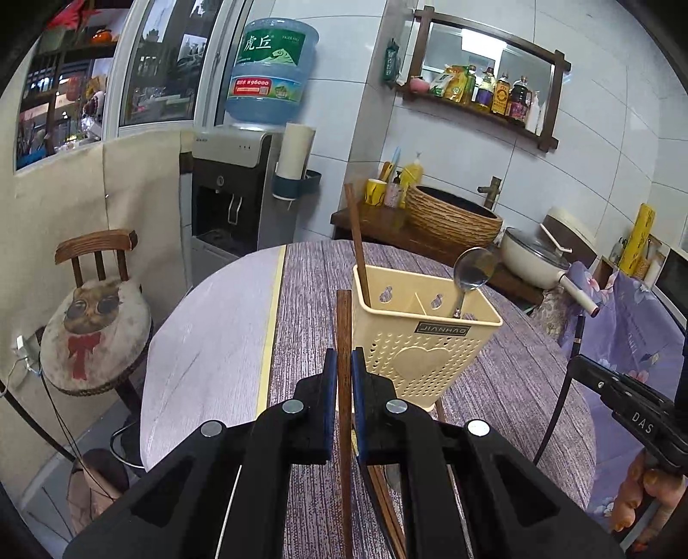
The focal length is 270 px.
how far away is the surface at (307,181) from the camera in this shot 766 mm
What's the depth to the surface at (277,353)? 331 mm
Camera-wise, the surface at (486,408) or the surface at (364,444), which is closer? the surface at (364,444)
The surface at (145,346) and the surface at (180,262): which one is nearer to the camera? the surface at (145,346)
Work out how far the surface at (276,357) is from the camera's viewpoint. 325 mm
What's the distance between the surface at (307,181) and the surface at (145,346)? 640 mm
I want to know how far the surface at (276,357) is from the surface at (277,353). 7 mm
